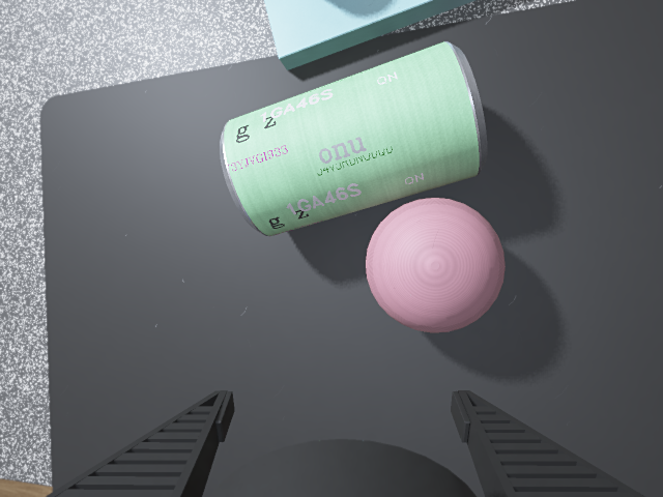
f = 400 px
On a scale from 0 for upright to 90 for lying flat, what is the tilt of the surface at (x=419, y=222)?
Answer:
53°.
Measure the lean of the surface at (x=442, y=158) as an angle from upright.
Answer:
40°.
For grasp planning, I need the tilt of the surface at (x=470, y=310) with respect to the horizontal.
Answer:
50°.
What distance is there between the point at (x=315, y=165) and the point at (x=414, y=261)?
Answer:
6.3 centimeters.
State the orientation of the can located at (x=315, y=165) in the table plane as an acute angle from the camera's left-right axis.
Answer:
15°.
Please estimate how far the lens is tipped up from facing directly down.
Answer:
13°.
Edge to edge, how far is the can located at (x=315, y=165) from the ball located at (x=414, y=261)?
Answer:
0.4 centimeters.
